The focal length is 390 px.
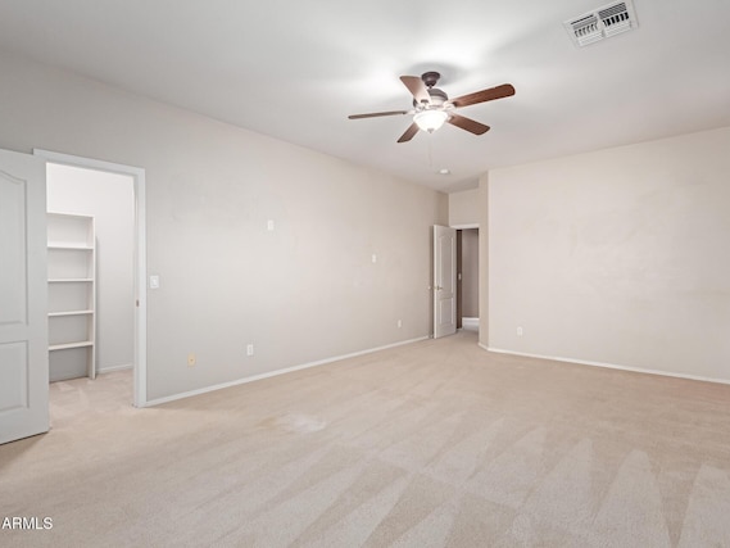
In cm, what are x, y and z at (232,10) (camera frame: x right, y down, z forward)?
(-77, -154, 230)

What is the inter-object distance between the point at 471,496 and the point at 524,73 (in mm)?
2956

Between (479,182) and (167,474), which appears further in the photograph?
(479,182)

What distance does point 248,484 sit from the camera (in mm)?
2204

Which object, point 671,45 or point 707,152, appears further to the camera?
point 707,152

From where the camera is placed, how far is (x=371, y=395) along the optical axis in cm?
374

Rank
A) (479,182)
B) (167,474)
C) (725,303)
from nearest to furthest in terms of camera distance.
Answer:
(167,474) → (725,303) → (479,182)

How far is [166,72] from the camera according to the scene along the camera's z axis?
9.95ft

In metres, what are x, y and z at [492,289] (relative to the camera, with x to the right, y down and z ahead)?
(1.93, 0.23, 5.89)

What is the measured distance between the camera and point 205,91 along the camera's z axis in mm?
3336

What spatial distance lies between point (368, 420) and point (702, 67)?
368 cm

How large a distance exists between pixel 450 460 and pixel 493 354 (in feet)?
11.1

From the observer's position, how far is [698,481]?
7.16ft

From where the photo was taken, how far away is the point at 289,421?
10.2 ft

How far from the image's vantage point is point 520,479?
7.30ft

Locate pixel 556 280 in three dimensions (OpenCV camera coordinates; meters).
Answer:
(2.62, 0.09, 5.30)

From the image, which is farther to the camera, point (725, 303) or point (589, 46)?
point (725, 303)

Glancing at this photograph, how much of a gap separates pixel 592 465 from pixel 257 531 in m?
1.98

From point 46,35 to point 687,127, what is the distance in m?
5.70

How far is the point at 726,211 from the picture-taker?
162 inches

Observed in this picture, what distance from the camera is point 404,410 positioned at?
3.34m

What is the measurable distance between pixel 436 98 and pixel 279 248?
97.1 inches

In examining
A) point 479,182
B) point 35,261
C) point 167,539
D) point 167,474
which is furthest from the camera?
point 479,182
